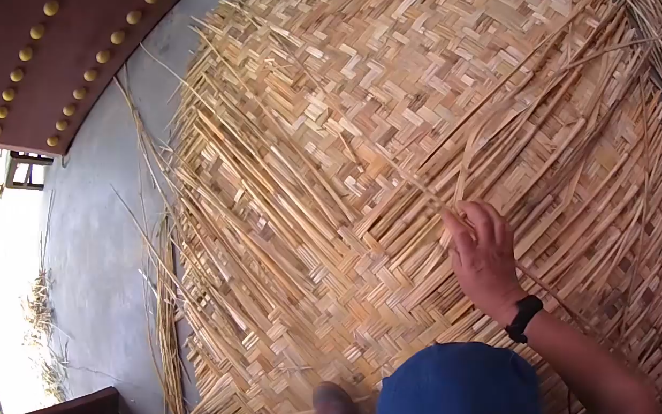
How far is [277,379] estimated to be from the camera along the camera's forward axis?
645mm

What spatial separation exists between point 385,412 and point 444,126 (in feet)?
1.670

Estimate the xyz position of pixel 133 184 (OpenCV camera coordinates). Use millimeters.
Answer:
(-635, -87, 926)

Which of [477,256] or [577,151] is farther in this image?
[577,151]

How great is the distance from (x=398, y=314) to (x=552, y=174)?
15.04 inches

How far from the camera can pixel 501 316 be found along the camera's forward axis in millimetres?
380

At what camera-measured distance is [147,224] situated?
86.4 centimetres

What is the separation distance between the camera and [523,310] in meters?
0.356

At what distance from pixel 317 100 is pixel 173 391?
35.55 inches

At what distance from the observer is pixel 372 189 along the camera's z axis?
2.039ft

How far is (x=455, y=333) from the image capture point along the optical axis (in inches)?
20.65

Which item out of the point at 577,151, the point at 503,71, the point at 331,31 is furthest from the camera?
the point at 331,31

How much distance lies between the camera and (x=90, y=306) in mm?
1035

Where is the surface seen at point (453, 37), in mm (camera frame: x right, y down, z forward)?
(250, -356, 583)

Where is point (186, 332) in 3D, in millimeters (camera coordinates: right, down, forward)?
(-383, 322, 758)

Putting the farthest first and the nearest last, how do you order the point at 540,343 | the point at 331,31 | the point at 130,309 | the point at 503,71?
1. the point at 130,309
2. the point at 331,31
3. the point at 503,71
4. the point at 540,343

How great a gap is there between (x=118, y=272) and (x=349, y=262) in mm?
842

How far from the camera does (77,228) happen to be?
1116 mm

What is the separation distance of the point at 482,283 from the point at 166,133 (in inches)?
35.30

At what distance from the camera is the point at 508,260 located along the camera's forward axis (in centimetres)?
40.3

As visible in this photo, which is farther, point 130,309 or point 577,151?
point 130,309

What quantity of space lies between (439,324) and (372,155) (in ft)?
1.116

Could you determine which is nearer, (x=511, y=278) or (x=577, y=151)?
(x=511, y=278)
